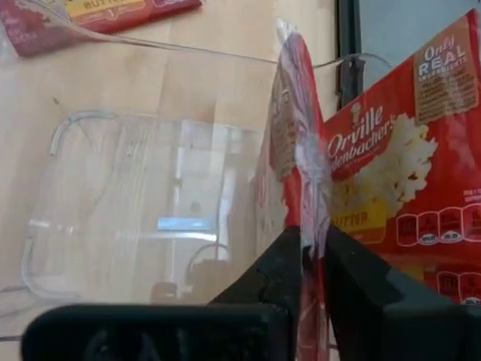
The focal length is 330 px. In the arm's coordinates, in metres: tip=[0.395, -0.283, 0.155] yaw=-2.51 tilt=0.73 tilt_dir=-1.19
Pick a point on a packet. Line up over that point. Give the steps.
Packet: pixel (292, 179)
Spot straight below the gripper: (247, 271)
Error right in the image ≈ -0.006 m (measured in the arm's xy plane; from this camera angle, the point appears right of the landing spot)
Error up in the image ≈ 0.018 m
Image right, in the arm's axes = (cos(yaw), sin(yaw)) = (cos(-2.51), sin(-2.51)) = (-0.807, -0.590)
Image up, in the arm's axes = (-sin(yaw), cos(yaw)) = (0.590, -0.807)
Move = error right × image right + error up × image up = -0.006 × (-0.807, -0.590) + 0.018 × (0.590, -0.807) = (0.015, -0.011) m
Goal = tip + move = (0.395, -0.283) + (0.015, -0.011) = (0.410, -0.294) m
Length of the move = √(0.015² + (-0.011)²) = 0.019 m
Lined up to begin with (within 0.02 m)? 0.019 < 0.02, so yes
